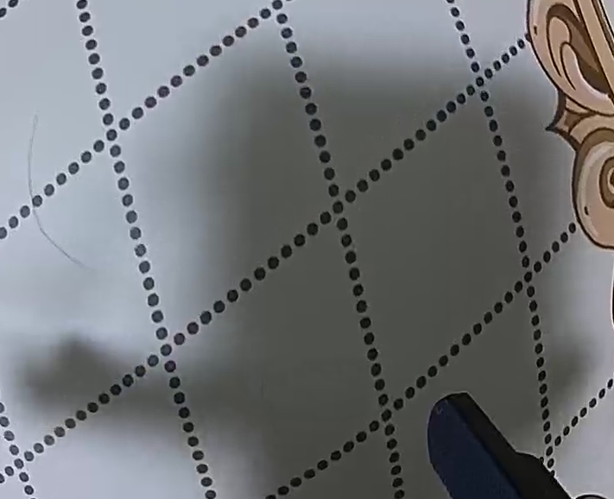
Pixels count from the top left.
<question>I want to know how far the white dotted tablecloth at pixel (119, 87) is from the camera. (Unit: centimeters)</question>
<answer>21.7 cm</answer>
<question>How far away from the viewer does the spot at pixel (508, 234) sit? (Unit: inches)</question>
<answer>9.9 in</answer>
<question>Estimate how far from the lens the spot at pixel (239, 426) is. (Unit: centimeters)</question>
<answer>22.9 cm</answer>
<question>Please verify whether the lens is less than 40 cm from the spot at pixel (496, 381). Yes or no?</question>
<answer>Yes</answer>
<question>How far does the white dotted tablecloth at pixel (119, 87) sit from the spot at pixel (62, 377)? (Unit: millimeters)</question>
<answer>135 mm</answer>
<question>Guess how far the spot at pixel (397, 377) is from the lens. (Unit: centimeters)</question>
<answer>24.2 cm</answer>
